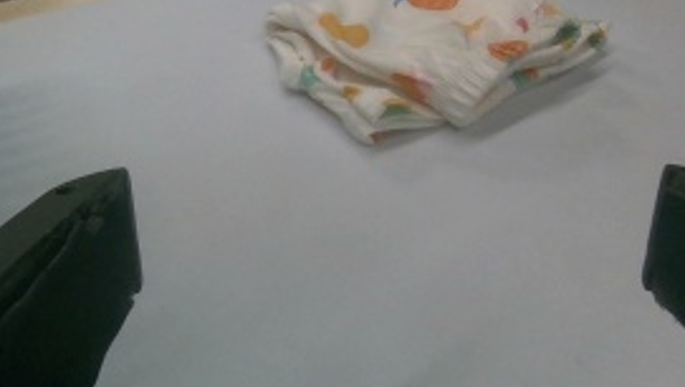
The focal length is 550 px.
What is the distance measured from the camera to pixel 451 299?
18.3 cm

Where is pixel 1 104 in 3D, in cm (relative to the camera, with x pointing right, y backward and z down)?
(-17.7, -27.8, -4.6)

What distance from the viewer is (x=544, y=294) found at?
18.4 centimetres

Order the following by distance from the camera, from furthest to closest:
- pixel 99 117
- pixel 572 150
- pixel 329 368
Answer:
pixel 99 117, pixel 572 150, pixel 329 368

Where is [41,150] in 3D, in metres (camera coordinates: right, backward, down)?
(-0.138, -0.249, -0.020)

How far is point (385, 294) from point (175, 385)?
71 mm

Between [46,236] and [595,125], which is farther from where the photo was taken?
[595,125]

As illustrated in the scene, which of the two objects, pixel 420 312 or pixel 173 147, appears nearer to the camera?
pixel 420 312

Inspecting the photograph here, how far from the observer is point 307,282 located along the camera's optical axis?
190 mm

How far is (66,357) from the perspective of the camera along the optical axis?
0.237 feet

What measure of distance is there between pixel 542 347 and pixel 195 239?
12.5cm

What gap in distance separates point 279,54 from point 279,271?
0.138 m

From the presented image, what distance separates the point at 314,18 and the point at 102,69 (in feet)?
0.408

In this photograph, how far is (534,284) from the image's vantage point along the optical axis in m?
0.186

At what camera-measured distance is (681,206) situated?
0.275 ft

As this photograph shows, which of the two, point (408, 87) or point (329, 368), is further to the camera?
point (408, 87)

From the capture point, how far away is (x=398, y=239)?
0.667ft

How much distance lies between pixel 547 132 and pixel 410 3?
96 mm

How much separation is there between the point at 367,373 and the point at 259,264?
0.056 meters

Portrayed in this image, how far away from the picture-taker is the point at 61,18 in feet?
1.148

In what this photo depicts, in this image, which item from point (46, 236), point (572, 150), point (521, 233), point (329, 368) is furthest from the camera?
point (572, 150)

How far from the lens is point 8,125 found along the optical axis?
10.41 inches

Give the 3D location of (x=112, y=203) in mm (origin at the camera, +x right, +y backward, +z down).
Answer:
(-35, -84, 1)
